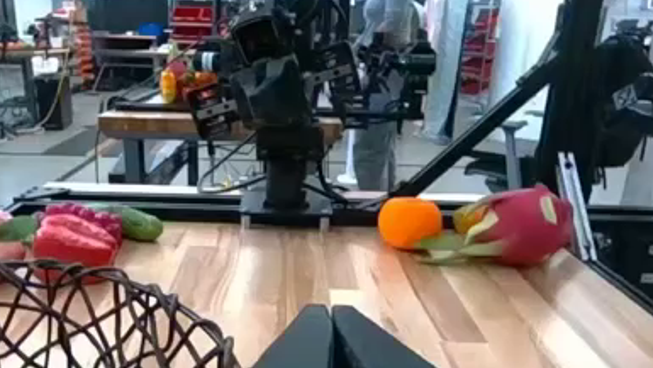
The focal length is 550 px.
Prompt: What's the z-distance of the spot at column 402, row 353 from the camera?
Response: 0.080 meters

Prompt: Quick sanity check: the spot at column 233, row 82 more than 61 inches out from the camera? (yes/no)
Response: no

